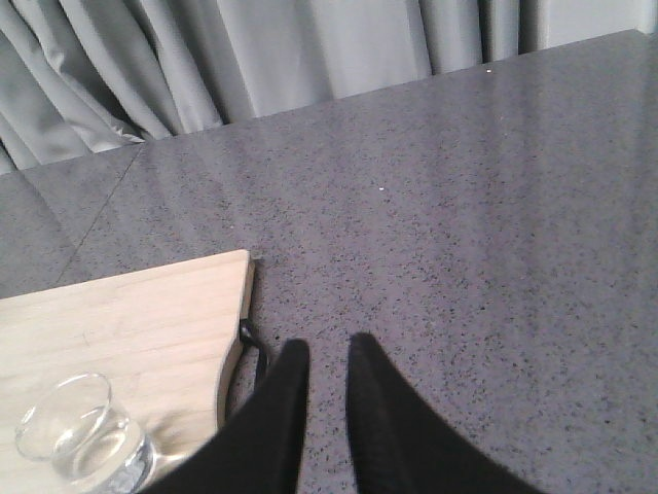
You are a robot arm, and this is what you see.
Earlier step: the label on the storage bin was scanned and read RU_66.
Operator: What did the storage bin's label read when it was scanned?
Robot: RU_66
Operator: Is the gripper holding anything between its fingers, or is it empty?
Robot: The gripper is empty.
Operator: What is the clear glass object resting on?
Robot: a light wooden board
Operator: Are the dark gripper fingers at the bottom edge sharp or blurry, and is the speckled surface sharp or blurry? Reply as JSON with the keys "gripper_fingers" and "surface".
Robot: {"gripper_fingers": "blurry", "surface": "sharp"}
Operator: The speckled grey counter at column 463, row 206 to pixel column 23, row 121, how far? No need to be exact.
Robot: Approx. 62 cm
Operator: Give me the depth of pixel column 573, row 374. No need to be exact.
Robot: Approx. 29 cm
Operator: Looking at this photo, what's the depth of pixel column 463, row 147? No need to be exact.
Robot: Approx. 51 cm
